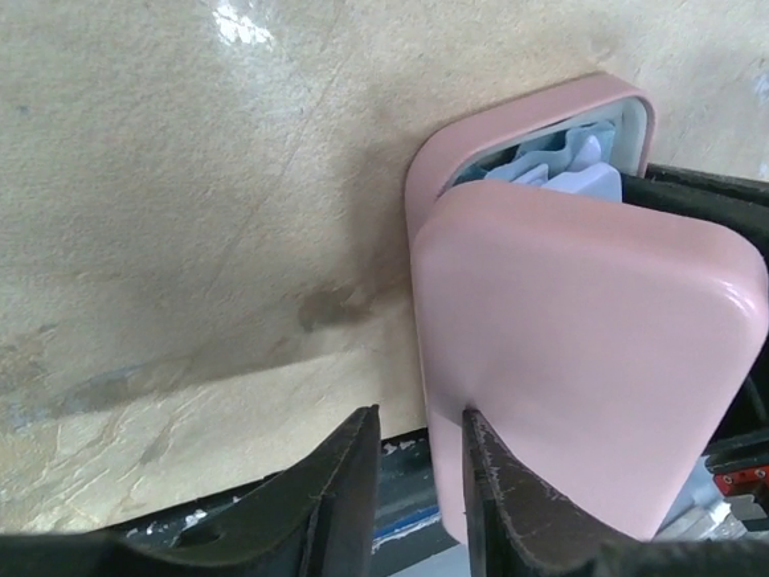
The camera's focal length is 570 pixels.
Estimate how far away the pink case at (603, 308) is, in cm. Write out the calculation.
Real size ~ 7.1 cm
Edge pixels: (418, 324), (767, 294)
Apparent size = sqrt((767 - 418)**2 + (324 - 294)**2) = 350 px
Distance = focal length * real size / apparent size = 570 * 7.1 / 350 = 11.6 cm
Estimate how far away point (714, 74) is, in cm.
17.0
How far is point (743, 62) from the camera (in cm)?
17.3
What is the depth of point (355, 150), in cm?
12.1
